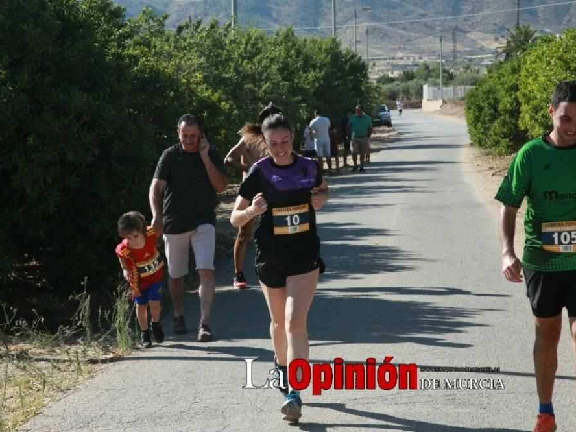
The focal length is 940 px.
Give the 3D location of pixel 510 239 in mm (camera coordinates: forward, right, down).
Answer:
(5413, 1273, 136)

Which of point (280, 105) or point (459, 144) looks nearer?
point (280, 105)

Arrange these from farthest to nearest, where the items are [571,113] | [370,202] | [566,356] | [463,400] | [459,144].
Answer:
1. [459,144]
2. [370,202]
3. [566,356]
4. [463,400]
5. [571,113]

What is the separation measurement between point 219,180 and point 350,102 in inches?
1346

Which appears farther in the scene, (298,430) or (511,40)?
(511,40)

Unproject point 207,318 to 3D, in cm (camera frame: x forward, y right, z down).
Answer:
(820, -70, 89)

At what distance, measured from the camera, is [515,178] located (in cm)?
536

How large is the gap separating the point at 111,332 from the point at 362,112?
61.7ft

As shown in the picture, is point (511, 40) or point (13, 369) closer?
point (13, 369)

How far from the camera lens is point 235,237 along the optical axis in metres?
15.0

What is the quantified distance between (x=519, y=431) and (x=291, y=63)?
28573 millimetres

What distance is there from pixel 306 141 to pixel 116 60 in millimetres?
13522

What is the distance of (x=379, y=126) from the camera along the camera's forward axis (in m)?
67.0

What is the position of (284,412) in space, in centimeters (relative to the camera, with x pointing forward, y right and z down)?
(579, -2, 121)

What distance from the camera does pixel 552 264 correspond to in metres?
5.33

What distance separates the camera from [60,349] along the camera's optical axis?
8.05 metres

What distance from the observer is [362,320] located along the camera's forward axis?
8819 millimetres

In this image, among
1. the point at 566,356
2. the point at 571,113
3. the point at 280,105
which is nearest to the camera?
the point at 571,113

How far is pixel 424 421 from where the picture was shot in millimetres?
5788

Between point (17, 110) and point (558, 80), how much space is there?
11.6m

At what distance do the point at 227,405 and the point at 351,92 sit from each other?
3771 cm

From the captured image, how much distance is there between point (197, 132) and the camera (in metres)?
8.42

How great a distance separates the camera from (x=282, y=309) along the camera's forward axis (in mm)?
6195
